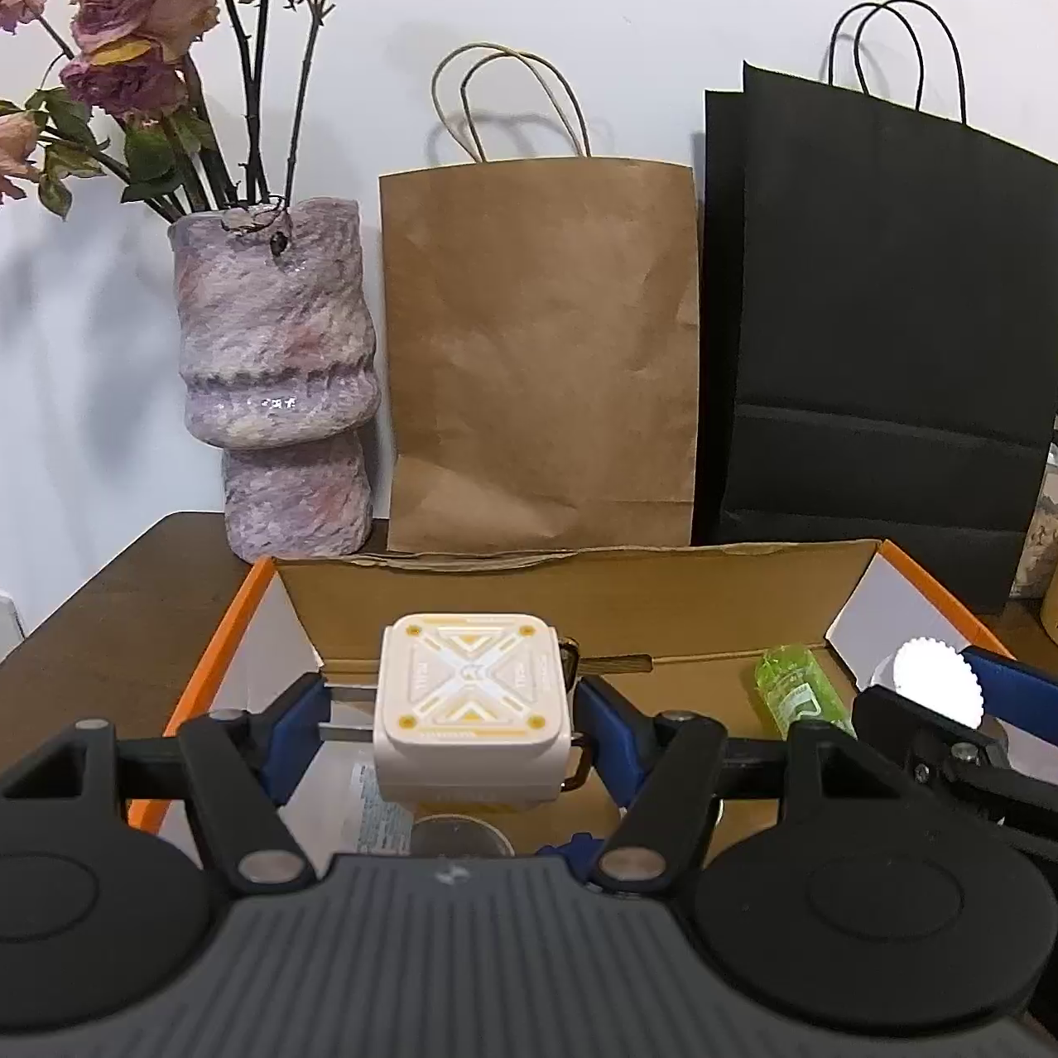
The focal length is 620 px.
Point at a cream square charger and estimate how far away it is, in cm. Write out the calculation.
Position in the image: (472, 703)
Edge pixels: (375, 709), (571, 709)
Span in the image = 571 - 375 = 196 px
Physical span: about 4.1 cm
Distance from the camera = focal length * physical span / span in the image = 620 * 4.1 / 196 = 13.0 cm
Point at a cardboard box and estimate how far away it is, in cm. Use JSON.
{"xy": [625, 595], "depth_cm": 29.9}
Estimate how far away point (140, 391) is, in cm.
50.4
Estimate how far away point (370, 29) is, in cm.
33.8
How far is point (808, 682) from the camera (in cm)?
24.6
